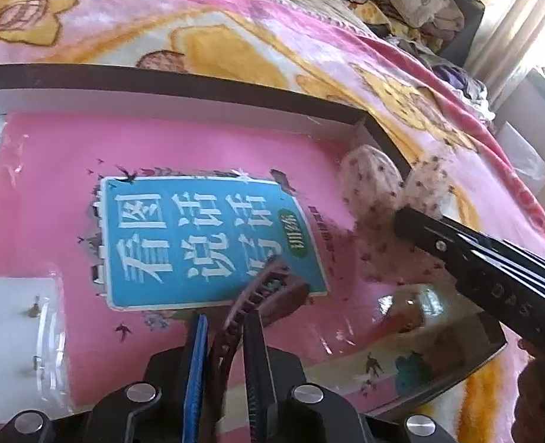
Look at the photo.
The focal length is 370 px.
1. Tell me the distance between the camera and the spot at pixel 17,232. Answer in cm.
14.9
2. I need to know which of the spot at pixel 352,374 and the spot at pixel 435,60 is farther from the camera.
spot at pixel 435,60
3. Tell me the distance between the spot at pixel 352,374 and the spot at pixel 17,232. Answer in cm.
18.9
